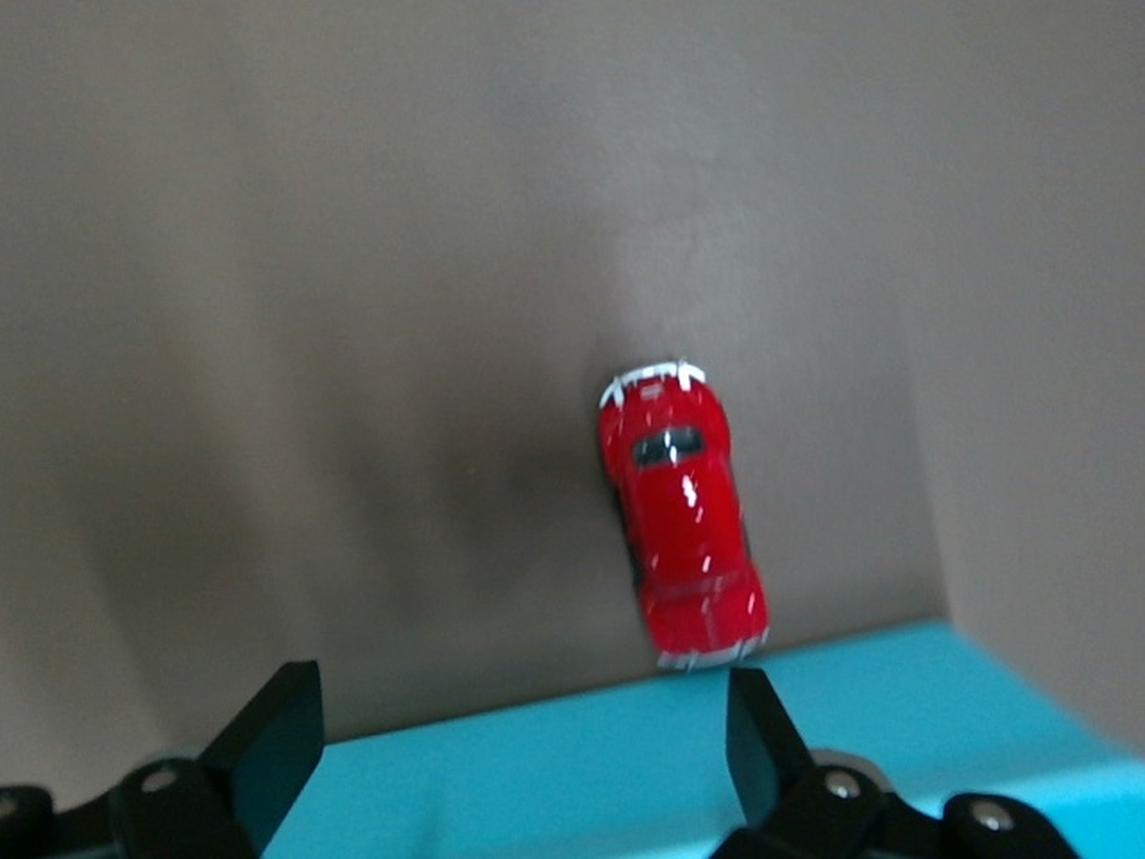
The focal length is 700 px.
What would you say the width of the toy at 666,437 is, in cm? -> 4.1
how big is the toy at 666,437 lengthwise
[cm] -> 11.6
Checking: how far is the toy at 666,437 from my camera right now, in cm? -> 23.8
